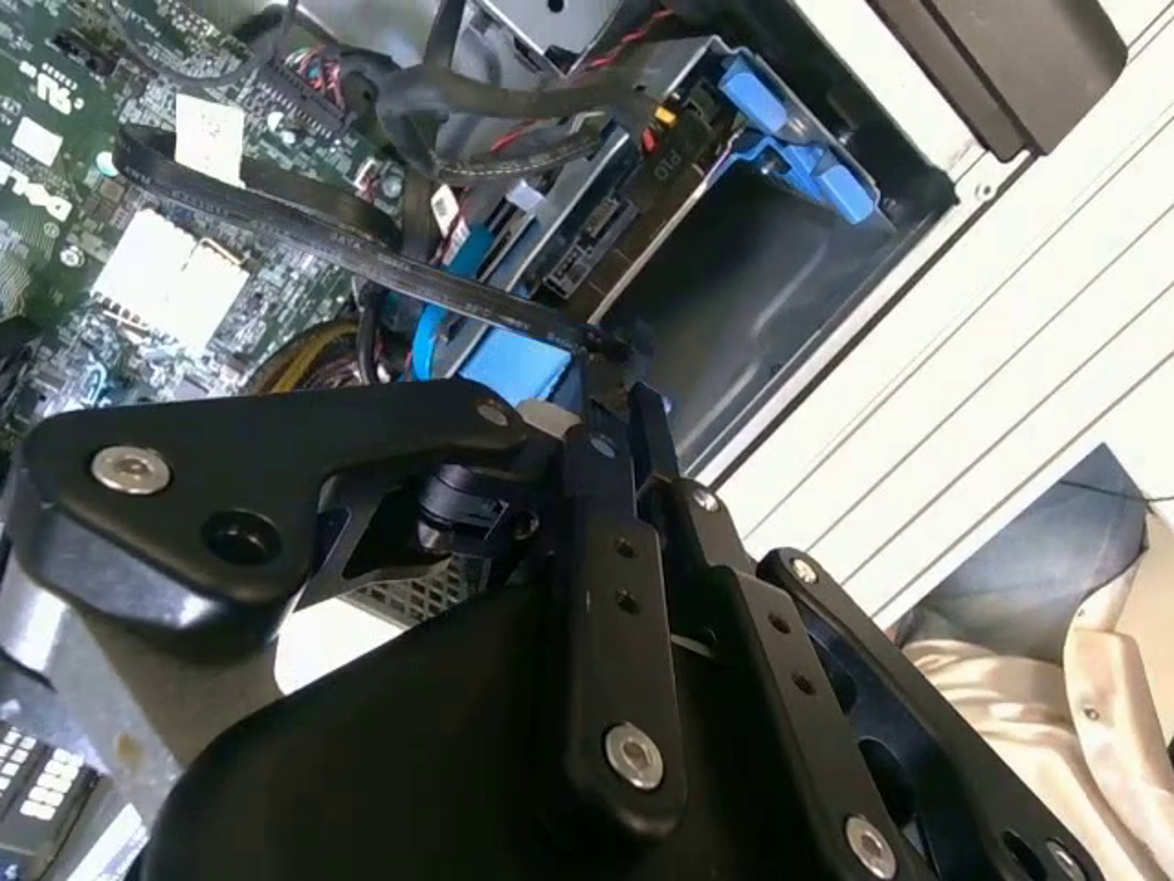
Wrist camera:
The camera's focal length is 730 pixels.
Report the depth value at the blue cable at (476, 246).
~23.1 cm.

